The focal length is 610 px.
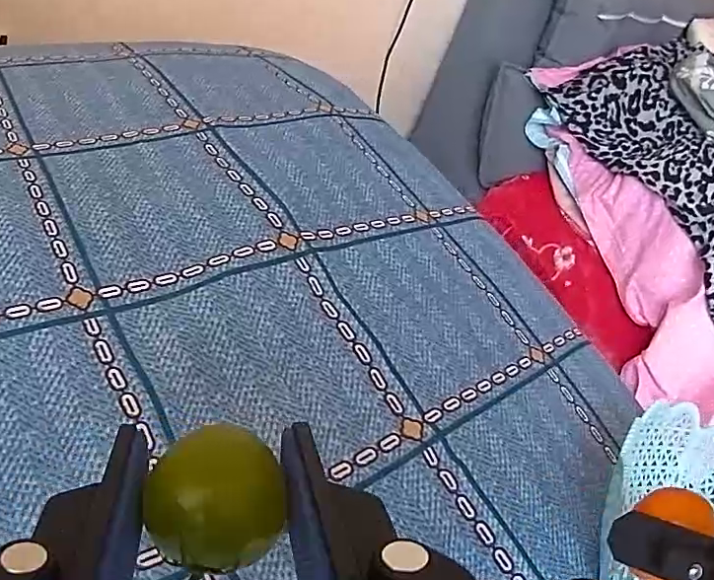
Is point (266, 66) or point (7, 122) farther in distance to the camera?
point (266, 66)

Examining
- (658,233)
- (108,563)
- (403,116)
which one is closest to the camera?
(108,563)

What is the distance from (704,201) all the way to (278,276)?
1175 millimetres

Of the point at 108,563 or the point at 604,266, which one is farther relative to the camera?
the point at 604,266

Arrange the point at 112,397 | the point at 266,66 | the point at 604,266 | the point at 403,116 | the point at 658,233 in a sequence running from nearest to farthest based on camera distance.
the point at 112,397 < the point at 266,66 < the point at 658,233 < the point at 604,266 < the point at 403,116

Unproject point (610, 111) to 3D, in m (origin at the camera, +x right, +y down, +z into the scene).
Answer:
(0.662, -0.435, 1.402)

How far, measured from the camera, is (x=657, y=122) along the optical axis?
1371 millimetres

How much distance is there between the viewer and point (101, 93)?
0.401 m

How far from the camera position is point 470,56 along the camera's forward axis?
4.948ft

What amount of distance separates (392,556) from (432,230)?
363mm

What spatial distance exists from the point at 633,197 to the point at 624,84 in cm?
35.5

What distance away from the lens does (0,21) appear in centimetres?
86.0

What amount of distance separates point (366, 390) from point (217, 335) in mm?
80

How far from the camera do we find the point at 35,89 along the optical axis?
14.89 inches

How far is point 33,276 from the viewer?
262mm

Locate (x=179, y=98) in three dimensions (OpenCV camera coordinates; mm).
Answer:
(-129, -146, 429)

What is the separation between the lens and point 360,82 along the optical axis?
4.883ft

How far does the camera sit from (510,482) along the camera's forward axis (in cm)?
29.5

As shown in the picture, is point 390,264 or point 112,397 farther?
point 390,264

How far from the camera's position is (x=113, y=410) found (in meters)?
0.235

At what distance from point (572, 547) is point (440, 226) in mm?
244

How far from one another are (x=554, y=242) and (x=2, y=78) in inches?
51.08

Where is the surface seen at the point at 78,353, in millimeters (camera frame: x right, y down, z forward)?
(-123, 29, 249)
